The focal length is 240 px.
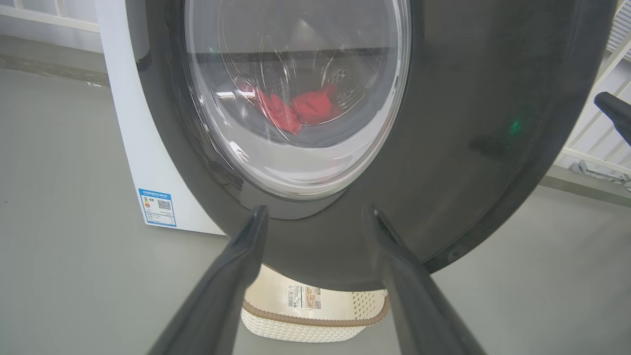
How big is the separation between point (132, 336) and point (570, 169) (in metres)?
2.555

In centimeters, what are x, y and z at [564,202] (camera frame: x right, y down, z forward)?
(153.9, 7.6, 141.4)

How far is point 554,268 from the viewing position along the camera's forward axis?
2.892 ft

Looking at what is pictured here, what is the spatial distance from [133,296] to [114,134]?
2.237 ft

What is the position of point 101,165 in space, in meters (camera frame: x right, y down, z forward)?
(-0.671, -0.077, 0.731)

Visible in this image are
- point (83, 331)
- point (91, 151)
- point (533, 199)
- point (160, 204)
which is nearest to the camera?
point (83, 331)

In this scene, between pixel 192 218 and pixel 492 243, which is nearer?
pixel 192 218

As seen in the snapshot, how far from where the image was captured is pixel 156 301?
0.483 meters

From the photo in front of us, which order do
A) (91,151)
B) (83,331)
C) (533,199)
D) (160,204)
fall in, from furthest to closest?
(533,199) → (91,151) → (160,204) → (83,331)

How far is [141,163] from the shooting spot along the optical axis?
0.480 m

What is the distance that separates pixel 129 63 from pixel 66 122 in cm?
78.0

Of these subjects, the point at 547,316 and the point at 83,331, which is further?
the point at 547,316

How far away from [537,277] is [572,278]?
0.195 metres

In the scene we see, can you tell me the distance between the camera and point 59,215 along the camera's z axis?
1.893 feet

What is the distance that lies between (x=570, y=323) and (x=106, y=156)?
1561mm

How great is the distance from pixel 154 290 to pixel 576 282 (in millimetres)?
1373

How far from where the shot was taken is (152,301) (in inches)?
19.01

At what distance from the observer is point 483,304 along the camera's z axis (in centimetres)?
67.4

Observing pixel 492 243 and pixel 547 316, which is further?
pixel 492 243

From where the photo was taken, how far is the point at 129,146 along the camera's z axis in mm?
453

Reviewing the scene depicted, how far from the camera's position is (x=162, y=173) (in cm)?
49.6

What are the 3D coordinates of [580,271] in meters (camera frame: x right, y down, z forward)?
(1.061, 0.328, 0.901)

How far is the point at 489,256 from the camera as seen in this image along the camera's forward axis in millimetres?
848
